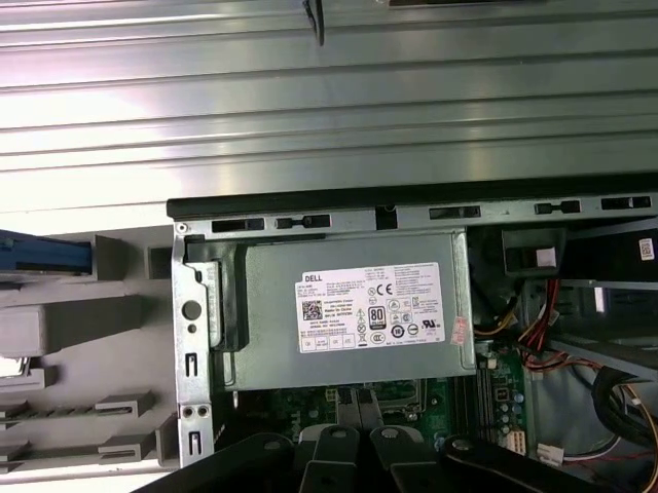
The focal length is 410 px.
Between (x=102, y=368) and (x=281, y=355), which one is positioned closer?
(x=281, y=355)

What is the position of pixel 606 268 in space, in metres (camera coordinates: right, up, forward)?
(0.184, -0.011, 0.267)

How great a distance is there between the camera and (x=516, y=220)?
0.689 ft

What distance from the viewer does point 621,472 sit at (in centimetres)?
36.4

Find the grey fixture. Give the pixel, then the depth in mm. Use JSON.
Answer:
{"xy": [83, 329], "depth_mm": 270}

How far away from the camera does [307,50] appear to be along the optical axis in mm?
383

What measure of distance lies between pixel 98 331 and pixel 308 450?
245 mm

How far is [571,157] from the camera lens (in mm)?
383

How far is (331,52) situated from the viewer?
1.258 feet

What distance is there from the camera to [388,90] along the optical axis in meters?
0.38

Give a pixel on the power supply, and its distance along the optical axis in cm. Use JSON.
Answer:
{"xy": [360, 309], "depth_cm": 21.5}

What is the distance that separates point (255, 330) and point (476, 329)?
0.662 feet

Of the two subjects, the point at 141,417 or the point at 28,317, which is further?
the point at 141,417

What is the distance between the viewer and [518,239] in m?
0.22

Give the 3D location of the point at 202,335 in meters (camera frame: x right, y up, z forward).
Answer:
(-0.062, -0.041, 0.199)

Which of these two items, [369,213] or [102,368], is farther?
[102,368]

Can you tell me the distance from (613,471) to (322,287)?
0.35 meters

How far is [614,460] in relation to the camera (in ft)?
1.19

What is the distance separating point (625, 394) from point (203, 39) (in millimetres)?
477
